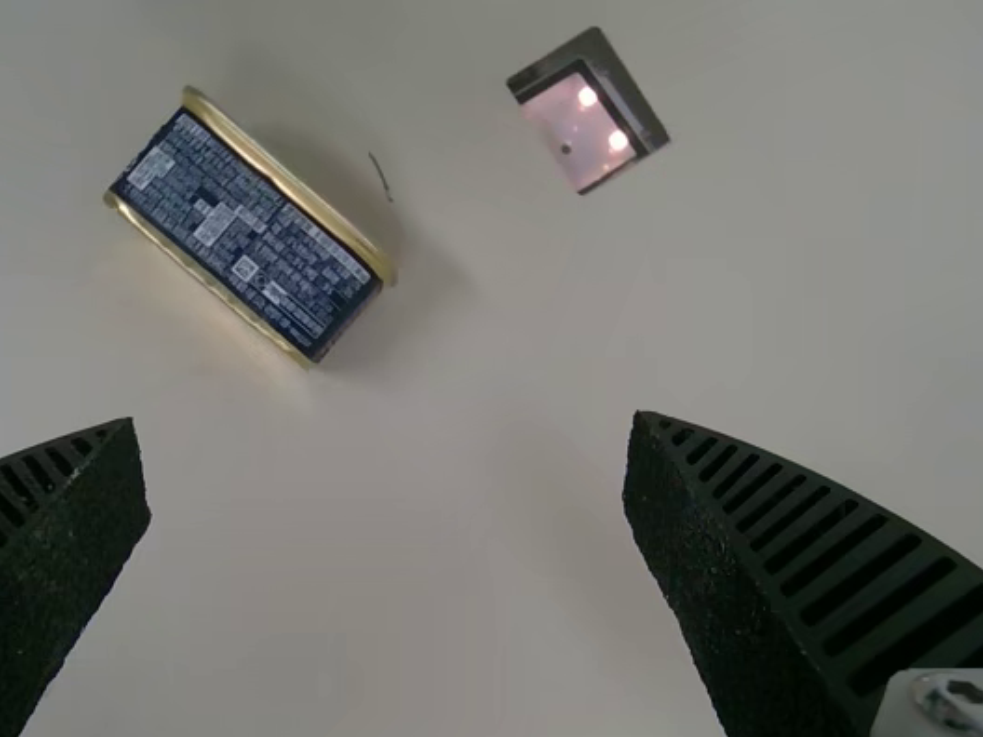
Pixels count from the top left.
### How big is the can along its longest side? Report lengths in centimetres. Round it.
About 9 cm.

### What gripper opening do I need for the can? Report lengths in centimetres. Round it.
About 5 cm.

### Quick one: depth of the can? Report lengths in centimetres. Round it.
About 25 cm.

